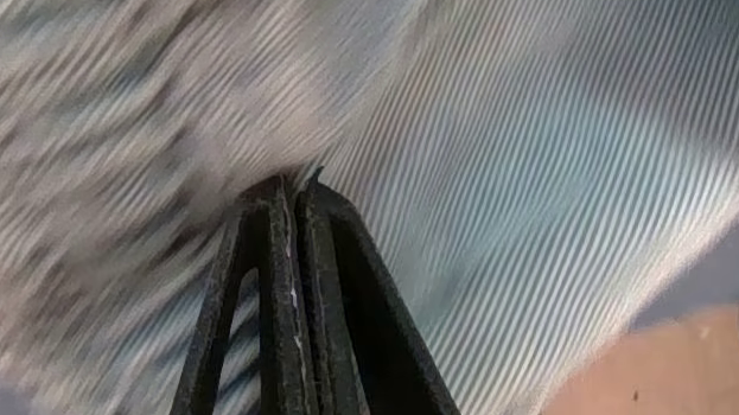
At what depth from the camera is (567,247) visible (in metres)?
0.158

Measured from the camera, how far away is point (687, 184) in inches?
6.44

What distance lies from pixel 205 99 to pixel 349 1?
31 millimetres

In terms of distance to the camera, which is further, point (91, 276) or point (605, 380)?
point (605, 380)

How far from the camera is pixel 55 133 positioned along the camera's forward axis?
12.6 cm

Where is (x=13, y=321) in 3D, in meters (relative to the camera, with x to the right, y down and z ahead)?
(-0.066, 0.021, 0.134)

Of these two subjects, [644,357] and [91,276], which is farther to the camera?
[644,357]

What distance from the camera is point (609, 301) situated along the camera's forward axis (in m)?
0.160

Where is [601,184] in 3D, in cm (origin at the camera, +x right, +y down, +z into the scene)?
(4.4, -0.4, 16.1)

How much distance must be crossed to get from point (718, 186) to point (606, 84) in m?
0.029

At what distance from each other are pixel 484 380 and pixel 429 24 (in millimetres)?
68

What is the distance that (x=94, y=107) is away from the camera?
127 millimetres

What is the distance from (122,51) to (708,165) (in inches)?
4.50

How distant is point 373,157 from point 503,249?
0.102ft

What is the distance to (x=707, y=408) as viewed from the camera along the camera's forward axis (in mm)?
1033

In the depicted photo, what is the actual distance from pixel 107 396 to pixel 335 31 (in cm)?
8.1

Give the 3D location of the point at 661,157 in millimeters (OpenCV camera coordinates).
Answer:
(55, -10, 164)

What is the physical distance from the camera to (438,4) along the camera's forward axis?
0.151 meters

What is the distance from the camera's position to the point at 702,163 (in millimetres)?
165

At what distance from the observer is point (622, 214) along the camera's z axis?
6.31 inches

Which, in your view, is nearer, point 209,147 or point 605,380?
point 209,147
